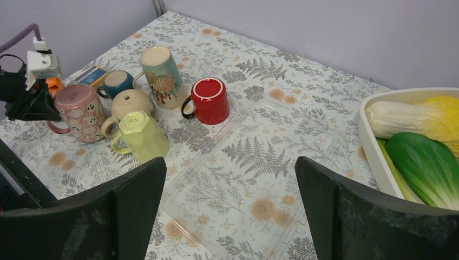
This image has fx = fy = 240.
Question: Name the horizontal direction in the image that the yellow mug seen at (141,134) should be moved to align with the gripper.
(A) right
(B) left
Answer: (A)

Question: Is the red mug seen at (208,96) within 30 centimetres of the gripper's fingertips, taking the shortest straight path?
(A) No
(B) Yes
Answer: (A)

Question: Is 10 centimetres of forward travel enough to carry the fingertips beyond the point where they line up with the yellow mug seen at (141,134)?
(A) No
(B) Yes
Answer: (A)

